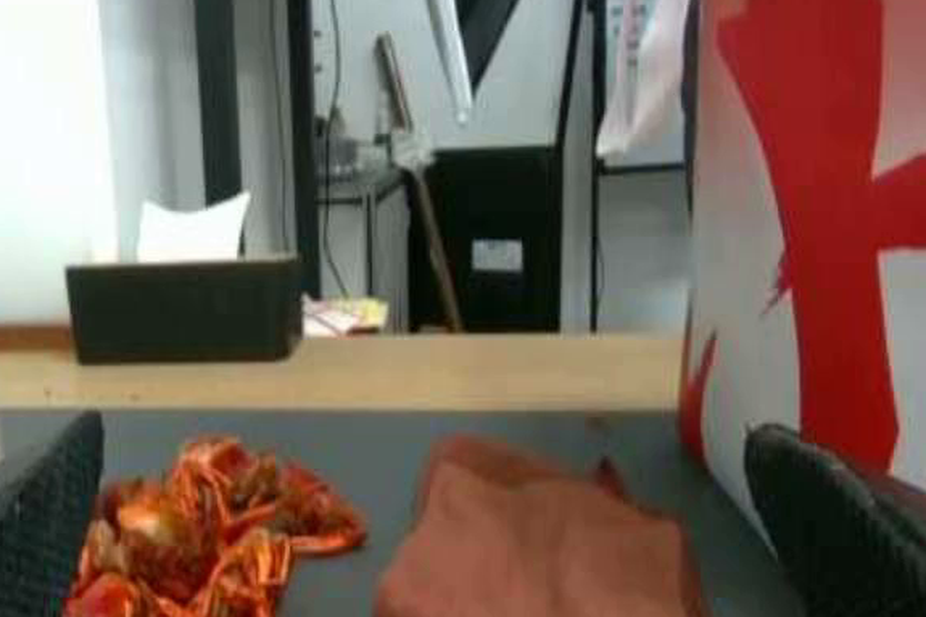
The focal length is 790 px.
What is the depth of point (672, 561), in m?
0.374
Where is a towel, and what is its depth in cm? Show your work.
Pixel: (546, 583)
Edge pixels: (394, 555), (708, 607)
Size in pixels = √((708 - 394)² + (607 - 555)²) = 318 px
Actual size ≈ 14.0 cm
Distance from the camera = focal length · actual size / size in pixels = 790 · 14.0 / 318 = 34.8 cm
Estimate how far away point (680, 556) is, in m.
0.381
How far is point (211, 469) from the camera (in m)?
0.471
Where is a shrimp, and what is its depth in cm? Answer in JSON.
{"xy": [202, 564], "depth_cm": 38.7}
